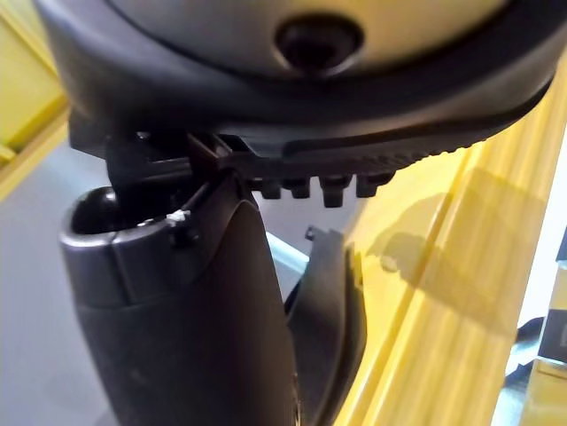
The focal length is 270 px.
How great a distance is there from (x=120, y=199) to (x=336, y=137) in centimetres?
5.3

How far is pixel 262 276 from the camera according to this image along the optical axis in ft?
0.24

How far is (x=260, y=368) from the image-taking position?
2.64 inches

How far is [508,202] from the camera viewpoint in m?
0.11

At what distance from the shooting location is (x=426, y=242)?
0.342ft

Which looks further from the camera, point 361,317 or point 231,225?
point 361,317

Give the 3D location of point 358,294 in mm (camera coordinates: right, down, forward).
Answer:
(35, 38, 133)

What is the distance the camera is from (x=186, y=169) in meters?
0.06

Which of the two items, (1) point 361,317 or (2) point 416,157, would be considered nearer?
(2) point 416,157

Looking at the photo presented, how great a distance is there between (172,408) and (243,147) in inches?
2.49

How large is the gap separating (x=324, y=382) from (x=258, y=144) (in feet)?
0.36

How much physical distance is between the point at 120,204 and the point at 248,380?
5.1 cm

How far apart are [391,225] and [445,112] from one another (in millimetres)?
78

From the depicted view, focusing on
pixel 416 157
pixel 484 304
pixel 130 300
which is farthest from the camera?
pixel 484 304

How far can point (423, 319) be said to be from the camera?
9.9 cm

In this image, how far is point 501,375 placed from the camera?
105 mm

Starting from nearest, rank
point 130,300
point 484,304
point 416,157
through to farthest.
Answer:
point 130,300, point 416,157, point 484,304

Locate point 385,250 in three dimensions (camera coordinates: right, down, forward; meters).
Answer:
(0.045, 0.015, 0.125)

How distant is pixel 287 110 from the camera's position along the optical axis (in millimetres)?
56

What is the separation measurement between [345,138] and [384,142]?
1.0 centimetres

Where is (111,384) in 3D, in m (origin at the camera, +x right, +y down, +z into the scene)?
(-0.035, 0.033, 0.052)

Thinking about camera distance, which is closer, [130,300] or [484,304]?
[130,300]

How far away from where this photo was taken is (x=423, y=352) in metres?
0.10
